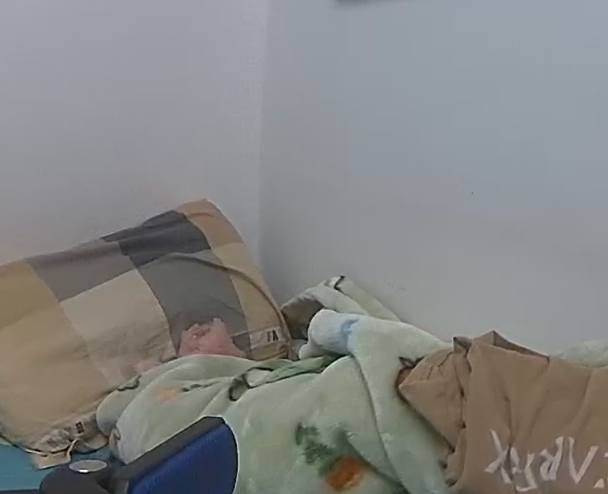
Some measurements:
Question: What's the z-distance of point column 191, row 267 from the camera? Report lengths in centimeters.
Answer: 145.9 centimeters

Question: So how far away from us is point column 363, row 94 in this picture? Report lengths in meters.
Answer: 1.308 meters

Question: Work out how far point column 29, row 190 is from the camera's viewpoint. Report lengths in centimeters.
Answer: 141.4 centimeters

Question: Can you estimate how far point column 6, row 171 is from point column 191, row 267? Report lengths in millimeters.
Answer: 458 millimeters

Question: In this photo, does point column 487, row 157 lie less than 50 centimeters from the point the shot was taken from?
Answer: No

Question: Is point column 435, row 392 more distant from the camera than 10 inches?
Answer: Yes

